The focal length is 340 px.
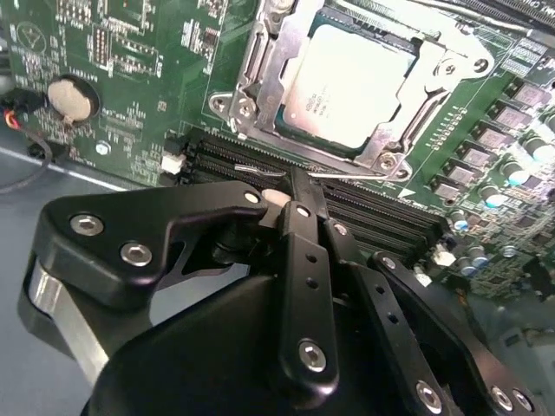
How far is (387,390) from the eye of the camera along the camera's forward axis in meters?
0.068

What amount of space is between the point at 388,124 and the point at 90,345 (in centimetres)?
13.4

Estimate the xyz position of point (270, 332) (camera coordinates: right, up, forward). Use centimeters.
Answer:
(-0.1, -2.6, 7.1)

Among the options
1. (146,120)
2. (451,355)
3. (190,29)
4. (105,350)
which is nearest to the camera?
(105,350)

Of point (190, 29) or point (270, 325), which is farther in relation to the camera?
point (190, 29)

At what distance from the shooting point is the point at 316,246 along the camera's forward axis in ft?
0.325

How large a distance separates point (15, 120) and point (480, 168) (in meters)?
0.218

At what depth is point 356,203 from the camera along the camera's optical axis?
0.606 feet

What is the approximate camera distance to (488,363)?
87mm

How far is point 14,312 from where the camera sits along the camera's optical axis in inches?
5.03

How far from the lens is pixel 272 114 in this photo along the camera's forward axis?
15.2 centimetres

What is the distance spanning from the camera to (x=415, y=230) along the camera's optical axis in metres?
0.190

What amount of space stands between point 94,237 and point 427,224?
0.552 feet

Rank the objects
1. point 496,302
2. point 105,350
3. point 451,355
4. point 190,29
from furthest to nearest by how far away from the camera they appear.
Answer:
1. point 496,302
2. point 190,29
3. point 451,355
4. point 105,350

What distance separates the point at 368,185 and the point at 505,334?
114mm

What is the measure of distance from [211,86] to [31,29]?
8.0 centimetres

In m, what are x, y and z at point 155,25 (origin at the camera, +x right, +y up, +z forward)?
(-0.050, 0.075, 0.140)

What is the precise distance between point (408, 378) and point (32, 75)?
0.636 feet

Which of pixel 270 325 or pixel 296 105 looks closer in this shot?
pixel 270 325

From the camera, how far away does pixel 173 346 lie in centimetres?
6.0

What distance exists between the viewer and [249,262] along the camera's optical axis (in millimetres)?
112

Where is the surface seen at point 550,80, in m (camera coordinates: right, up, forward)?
(0.111, 0.051, 0.137)

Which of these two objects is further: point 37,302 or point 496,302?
point 496,302
